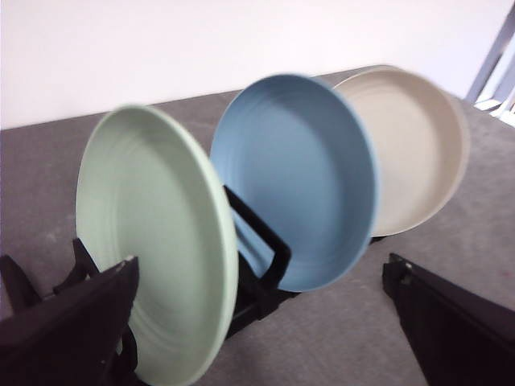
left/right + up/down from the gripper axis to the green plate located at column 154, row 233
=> 3.4 inches to the left; 2.3 inches down
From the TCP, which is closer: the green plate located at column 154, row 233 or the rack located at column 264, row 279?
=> green plate
